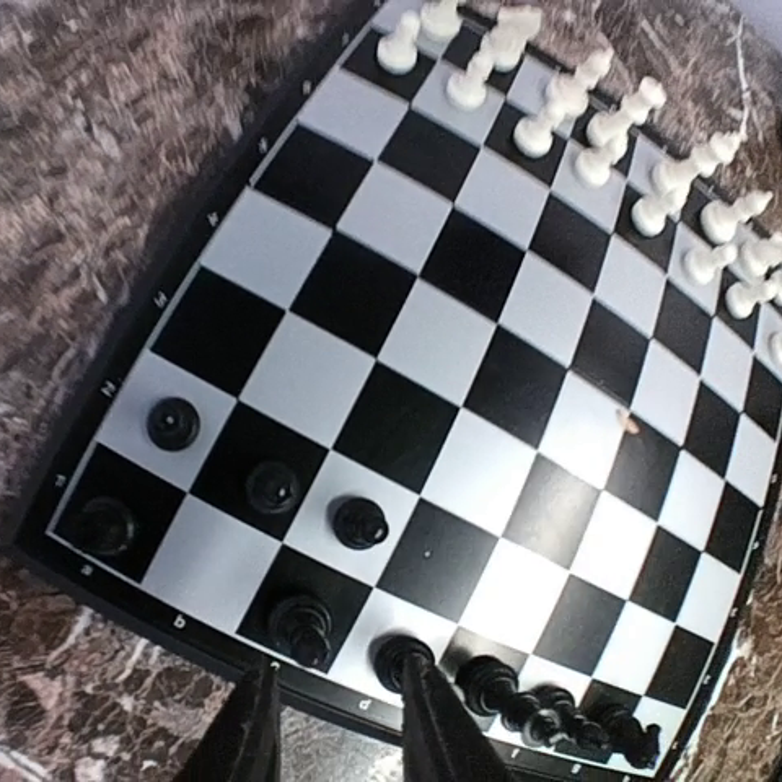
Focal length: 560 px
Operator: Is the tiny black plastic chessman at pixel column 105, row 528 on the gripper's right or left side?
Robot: left
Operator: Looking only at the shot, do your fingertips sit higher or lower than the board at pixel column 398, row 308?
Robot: lower
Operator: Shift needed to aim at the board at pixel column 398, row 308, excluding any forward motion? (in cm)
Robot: right: 1.9, then up: 3.9
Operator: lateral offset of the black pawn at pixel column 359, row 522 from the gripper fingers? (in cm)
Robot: right: 0.6
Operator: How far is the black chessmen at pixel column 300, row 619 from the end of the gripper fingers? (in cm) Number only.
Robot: 6.6
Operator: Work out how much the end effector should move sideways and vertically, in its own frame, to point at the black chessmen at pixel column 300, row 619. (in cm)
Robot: left: 1.1, then down: 3.8
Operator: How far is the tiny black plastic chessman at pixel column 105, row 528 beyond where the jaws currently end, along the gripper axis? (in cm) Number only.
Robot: 5.6
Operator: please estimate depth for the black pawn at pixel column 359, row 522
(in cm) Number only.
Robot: 16.0
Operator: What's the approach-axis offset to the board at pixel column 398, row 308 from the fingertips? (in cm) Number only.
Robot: 11.1
